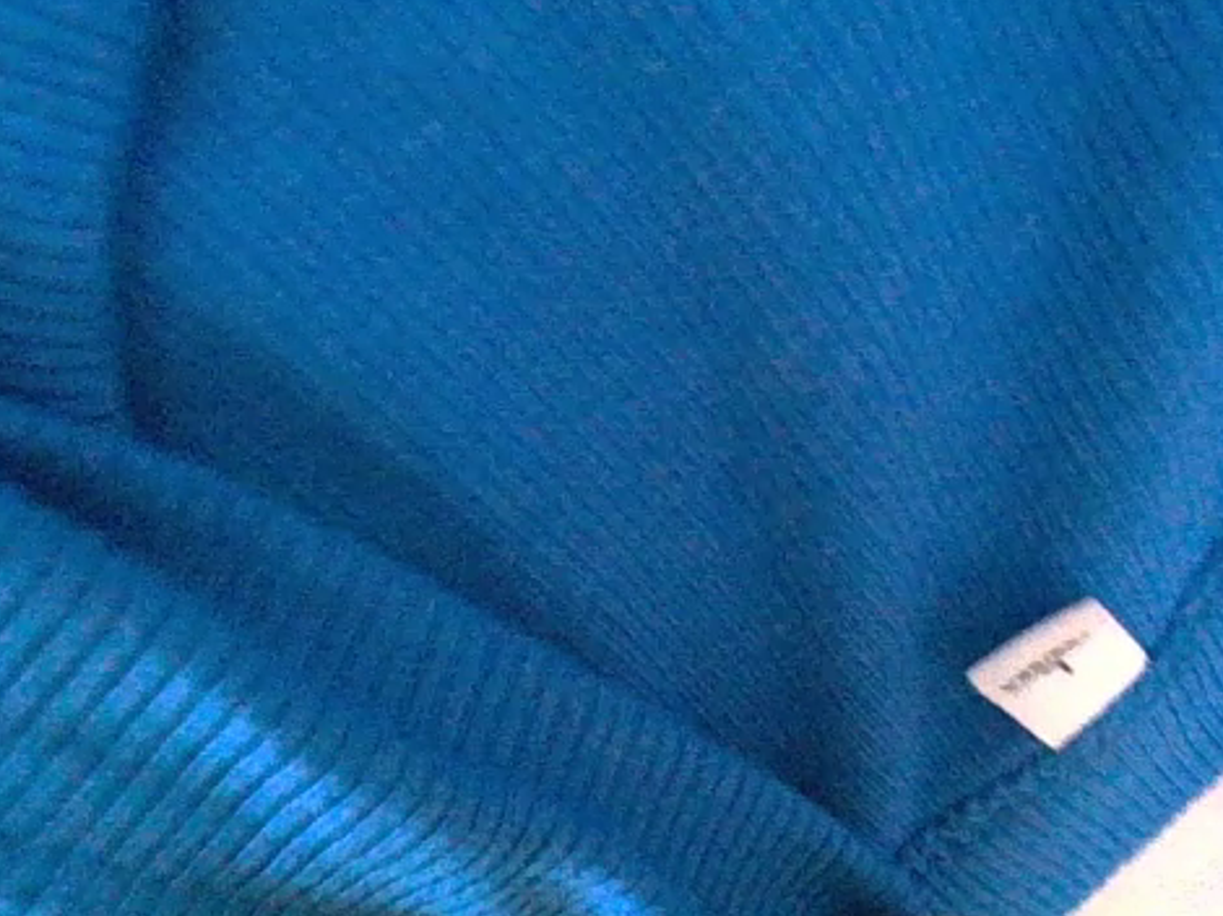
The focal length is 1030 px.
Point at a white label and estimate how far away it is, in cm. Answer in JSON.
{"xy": [1060, 670], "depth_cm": 9.2}
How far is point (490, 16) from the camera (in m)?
0.065
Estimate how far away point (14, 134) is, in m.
0.061
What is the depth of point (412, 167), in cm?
6.9
